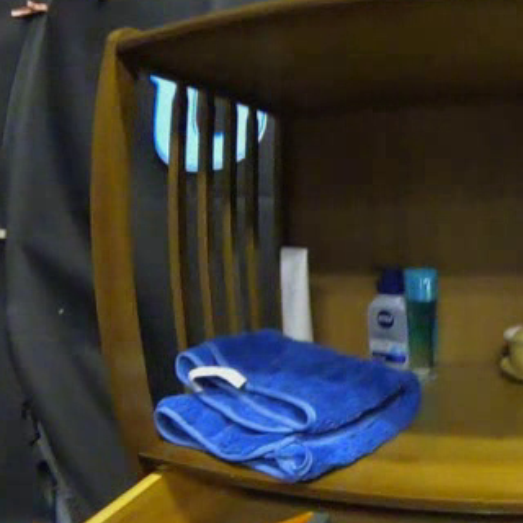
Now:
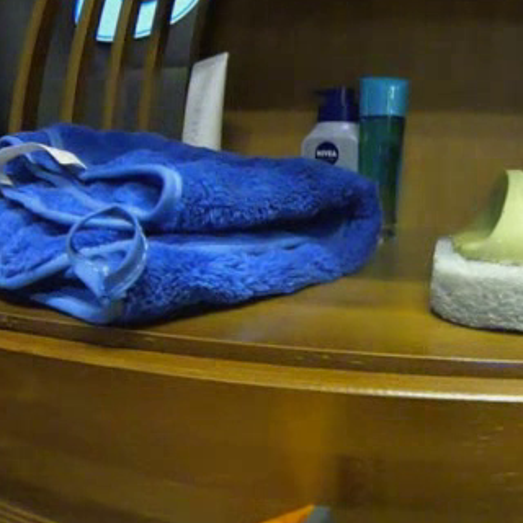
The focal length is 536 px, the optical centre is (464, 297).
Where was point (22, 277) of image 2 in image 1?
[237, 456]
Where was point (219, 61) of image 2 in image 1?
[301, 252]
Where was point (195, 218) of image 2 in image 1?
[324, 427]
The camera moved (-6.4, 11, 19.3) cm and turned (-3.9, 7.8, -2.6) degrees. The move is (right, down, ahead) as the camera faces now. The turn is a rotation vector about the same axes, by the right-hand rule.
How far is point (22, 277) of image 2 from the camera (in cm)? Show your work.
In image 1: (237, 456)
Lens distortion: too large to triangulate
Depth ≈ 14.0 cm
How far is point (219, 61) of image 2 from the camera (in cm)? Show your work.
In image 1: (301, 252)
Lens distortion: too large to triangulate
Depth ≈ 35.2 cm
